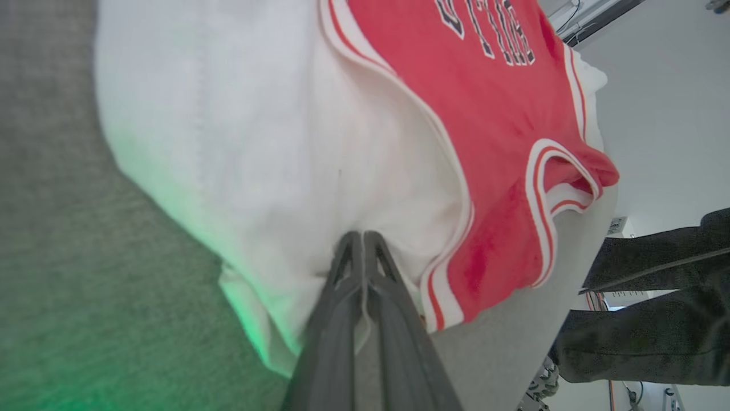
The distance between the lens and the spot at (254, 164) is 76 mm.
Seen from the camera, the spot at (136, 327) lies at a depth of 65 mm.
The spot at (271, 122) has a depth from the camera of 80 mm.
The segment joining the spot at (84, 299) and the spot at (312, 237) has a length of 55 mm.
